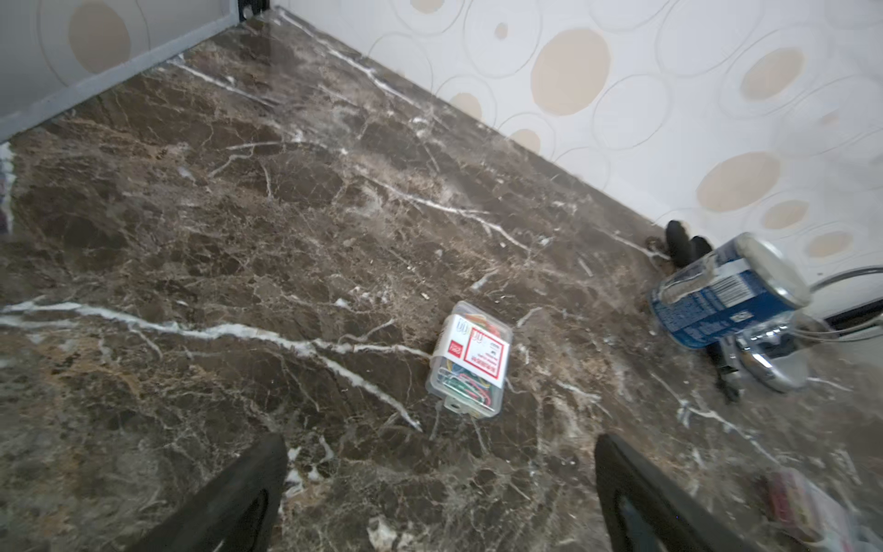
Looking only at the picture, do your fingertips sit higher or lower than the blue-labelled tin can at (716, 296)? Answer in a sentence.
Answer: The fingertips are lower in the picture.
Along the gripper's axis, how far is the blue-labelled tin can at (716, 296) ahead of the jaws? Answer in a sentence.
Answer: The axial distance from the jaws to the blue-labelled tin can at (716, 296) is 0.221 metres.
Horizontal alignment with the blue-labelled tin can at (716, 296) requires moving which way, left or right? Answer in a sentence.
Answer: The side of the gripper that the blue-labelled tin can at (716, 296) is on is the right.
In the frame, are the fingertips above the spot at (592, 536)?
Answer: Yes.
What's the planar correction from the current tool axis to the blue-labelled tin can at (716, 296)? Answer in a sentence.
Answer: The alignment correction needed for the blue-labelled tin can at (716, 296) in the gripper frame is 0.298 metres right and 0.079 metres down.
